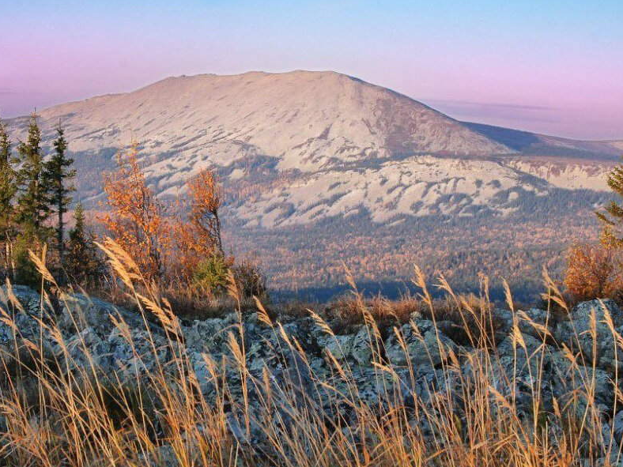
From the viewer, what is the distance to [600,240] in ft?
156

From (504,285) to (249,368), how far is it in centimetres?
317

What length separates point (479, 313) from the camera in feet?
32.5

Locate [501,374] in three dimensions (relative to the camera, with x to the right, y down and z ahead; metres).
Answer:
(1.33, 0.99, 4.11)

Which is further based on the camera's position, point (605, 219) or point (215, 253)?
point (605, 219)

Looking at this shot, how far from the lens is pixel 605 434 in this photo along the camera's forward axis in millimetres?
4984

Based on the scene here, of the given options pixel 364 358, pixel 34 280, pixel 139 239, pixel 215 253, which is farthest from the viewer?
pixel 139 239

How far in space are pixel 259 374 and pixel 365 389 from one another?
3.91ft

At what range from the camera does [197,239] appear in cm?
4083

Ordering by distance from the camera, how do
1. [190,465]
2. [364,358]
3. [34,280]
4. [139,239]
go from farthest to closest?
[139,239] → [34,280] → [364,358] → [190,465]

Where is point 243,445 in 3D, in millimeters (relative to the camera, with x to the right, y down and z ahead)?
(-473, 1458, 3907)

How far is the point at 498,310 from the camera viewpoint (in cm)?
999

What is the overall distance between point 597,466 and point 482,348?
1432 mm

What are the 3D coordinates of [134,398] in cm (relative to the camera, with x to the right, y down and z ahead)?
(-162, 151, 514)

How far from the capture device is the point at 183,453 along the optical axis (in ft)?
10.8

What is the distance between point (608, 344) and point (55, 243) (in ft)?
128

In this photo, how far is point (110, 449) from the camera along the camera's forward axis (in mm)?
3582

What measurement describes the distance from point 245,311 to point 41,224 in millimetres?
35960

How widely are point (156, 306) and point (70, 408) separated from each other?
2.95 ft

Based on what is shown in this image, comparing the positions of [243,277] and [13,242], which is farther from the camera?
[13,242]

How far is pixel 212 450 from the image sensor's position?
3418 mm

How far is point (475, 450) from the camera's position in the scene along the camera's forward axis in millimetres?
3675

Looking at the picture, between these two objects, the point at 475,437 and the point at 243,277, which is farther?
the point at 243,277
